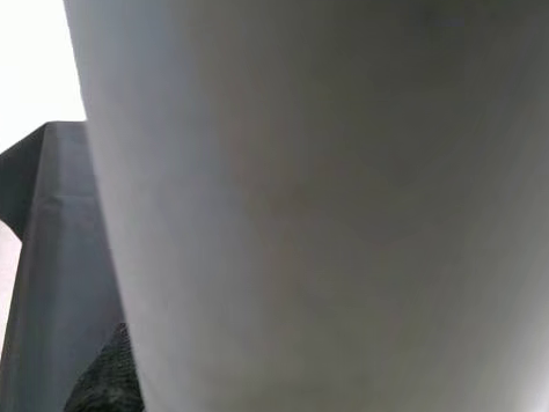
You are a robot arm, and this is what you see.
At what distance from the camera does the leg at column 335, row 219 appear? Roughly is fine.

5 centimetres.

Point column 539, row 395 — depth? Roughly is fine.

7 centimetres.

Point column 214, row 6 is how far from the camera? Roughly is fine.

5 centimetres.

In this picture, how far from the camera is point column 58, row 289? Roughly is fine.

28 centimetres.

